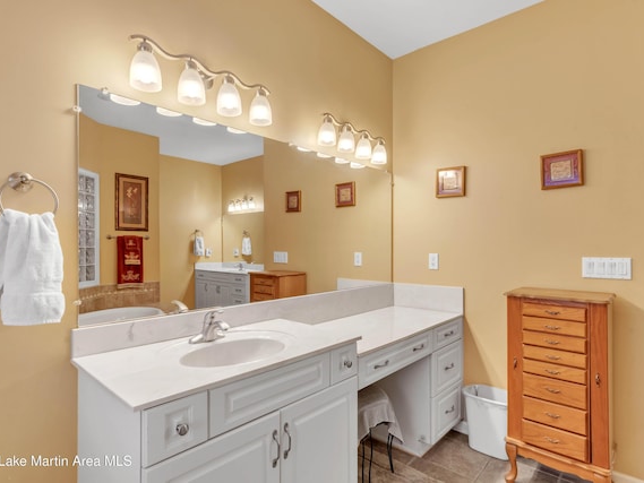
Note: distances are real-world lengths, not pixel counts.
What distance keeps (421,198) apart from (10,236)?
7.71 feet

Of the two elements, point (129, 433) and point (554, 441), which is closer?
point (129, 433)

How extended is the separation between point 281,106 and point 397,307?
163cm

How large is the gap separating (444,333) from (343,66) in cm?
185

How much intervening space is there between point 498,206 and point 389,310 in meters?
0.99

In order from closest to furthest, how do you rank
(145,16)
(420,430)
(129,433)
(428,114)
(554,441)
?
(129,433), (145,16), (554,441), (420,430), (428,114)

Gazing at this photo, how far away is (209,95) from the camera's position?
1.70 metres

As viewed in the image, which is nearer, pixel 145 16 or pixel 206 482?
pixel 206 482

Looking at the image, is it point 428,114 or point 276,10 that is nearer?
point 276,10

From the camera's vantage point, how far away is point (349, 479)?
153 centimetres

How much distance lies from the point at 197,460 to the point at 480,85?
2603 millimetres

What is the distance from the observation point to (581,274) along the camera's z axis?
2053mm

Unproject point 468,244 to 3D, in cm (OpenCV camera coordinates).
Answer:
(98, 2, 248)

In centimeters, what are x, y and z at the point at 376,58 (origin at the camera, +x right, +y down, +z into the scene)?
(40, -136, 272)

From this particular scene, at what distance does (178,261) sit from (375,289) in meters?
1.44

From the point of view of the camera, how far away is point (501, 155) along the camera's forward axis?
235 centimetres

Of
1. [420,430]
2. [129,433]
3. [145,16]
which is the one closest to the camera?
[129,433]

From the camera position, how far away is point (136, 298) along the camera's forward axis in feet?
4.96

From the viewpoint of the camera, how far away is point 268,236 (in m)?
2.03

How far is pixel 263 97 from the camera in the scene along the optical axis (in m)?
1.85

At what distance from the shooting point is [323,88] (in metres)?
2.29

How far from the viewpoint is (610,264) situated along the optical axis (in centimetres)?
197

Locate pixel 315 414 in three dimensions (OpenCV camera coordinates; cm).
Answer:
(-3, 64, 135)
